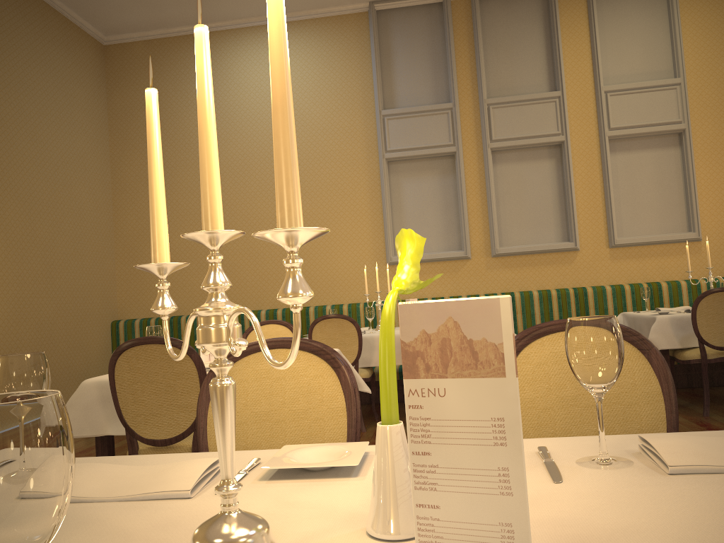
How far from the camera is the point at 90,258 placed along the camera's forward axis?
708 centimetres

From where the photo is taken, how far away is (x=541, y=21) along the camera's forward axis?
713cm

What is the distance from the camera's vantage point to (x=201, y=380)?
2662 mm

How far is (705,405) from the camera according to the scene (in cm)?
469

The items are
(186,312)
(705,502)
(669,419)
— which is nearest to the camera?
(705,502)

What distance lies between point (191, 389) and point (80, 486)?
5.60 feet

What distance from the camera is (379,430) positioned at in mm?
752

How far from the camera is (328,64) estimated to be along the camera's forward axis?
7358 mm

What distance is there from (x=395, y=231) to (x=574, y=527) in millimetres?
6573

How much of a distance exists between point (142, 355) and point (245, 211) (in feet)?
16.1

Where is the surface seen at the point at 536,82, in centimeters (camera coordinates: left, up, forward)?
(-198, 215, 711)

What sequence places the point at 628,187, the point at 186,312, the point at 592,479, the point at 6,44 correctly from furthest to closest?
the point at 186,312 → the point at 628,187 → the point at 6,44 → the point at 592,479

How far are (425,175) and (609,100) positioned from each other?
2146 mm

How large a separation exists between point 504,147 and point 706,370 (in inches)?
130

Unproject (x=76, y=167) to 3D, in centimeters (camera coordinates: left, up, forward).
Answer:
(315, 115, 693)

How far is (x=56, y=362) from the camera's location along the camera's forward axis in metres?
6.31

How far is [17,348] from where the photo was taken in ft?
18.9

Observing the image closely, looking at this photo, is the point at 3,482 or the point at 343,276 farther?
the point at 343,276

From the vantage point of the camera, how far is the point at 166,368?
267 cm

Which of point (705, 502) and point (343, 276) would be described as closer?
point (705, 502)

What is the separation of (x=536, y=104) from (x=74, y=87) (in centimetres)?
517

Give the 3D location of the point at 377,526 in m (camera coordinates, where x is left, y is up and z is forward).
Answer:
(-0.02, -0.30, 0.73)

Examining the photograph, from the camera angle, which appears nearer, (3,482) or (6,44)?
(3,482)
